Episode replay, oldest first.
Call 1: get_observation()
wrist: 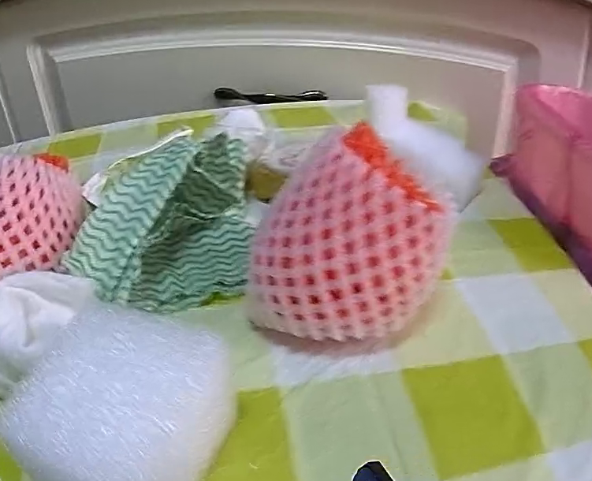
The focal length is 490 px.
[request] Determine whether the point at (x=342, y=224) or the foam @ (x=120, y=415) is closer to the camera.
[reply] the foam @ (x=120, y=415)
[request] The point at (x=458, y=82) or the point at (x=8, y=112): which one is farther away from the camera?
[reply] the point at (x=8, y=112)
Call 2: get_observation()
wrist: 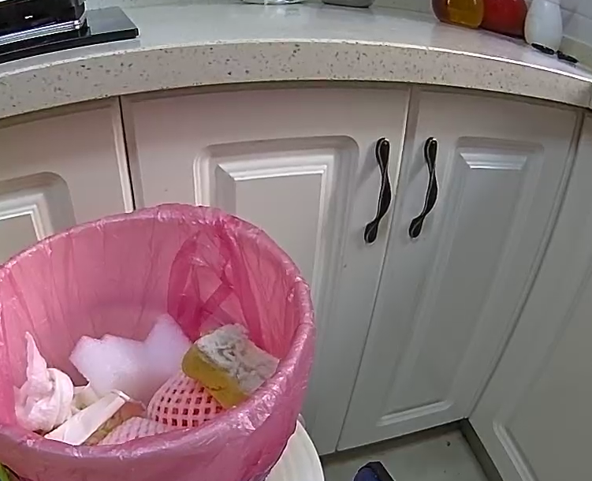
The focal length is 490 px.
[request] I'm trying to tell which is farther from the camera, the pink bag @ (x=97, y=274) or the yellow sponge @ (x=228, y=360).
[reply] the pink bag
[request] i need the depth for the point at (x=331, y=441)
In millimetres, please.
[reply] approximately 820 millimetres
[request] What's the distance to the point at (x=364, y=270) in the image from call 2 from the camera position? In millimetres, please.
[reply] approximately 612 millimetres
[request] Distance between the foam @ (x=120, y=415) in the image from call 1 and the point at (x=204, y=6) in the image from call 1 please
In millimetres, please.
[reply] approximately 487 millimetres
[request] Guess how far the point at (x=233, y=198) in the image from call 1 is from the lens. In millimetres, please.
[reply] approximately 290 millimetres
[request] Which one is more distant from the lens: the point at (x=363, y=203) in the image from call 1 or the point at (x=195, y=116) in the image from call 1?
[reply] the point at (x=195, y=116) in the image from call 1
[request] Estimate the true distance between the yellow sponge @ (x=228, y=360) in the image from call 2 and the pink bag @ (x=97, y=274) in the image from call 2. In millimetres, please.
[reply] approximately 155 millimetres
